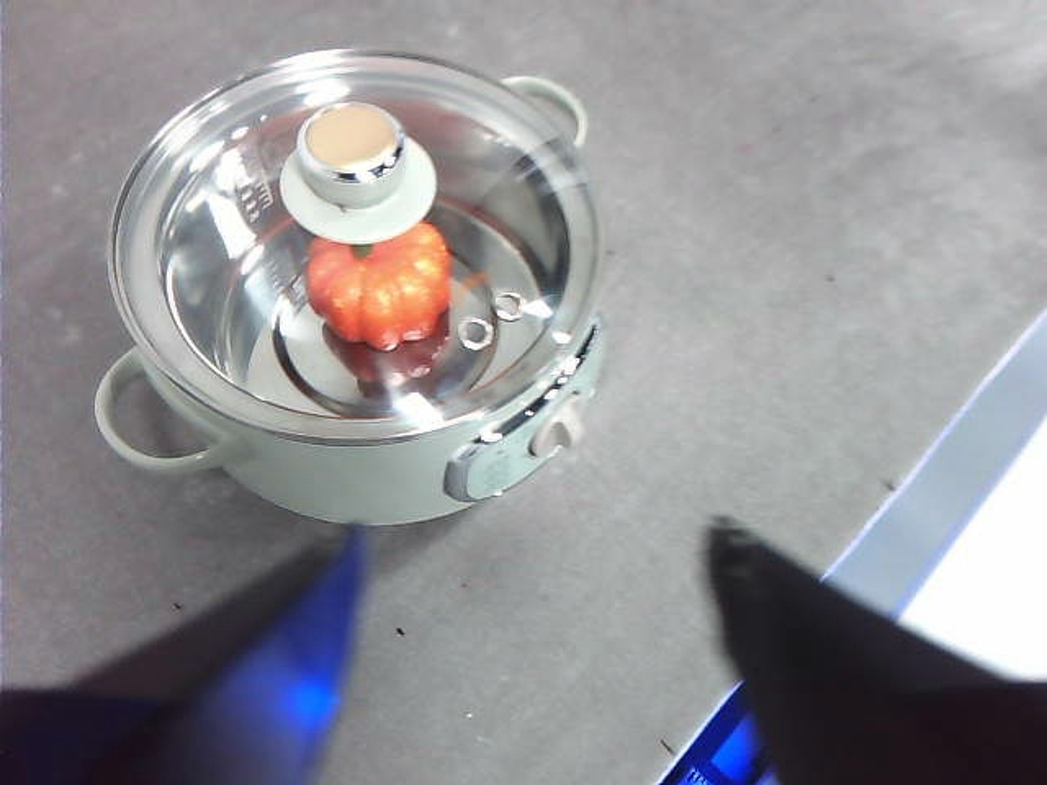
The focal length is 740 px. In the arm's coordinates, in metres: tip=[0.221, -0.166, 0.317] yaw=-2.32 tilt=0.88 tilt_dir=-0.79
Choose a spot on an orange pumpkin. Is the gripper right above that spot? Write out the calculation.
Orange pumpkin: at (378, 287)
Where the gripper would land: (509, 727)
Error right in the image ≈ -0.076 m
Error up in the image ≈ 0.207 m
Image right, in the arm's axes = (cos(yaw), sin(yaw)) = (cos(-2.32), sin(-2.32)) = (-0.681, -0.732)
Image up, in the arm's axes = (-sin(yaw), cos(yaw)) = (0.732, -0.681)
Move = error right * image right + error up * image up = -0.076 * (-0.681, -0.732) + 0.207 * (0.732, -0.681) = (0.203, -0.085) m
Target = tip + move = (0.221, -0.166) + (0.203, -0.085) = (0.424, -0.251) m
Distance to move = sqrt(0.203^2 + (-0.085)^2) = 0.220 m
Lined up (within 0.02 m)? 0.220 >= 0.02, so no
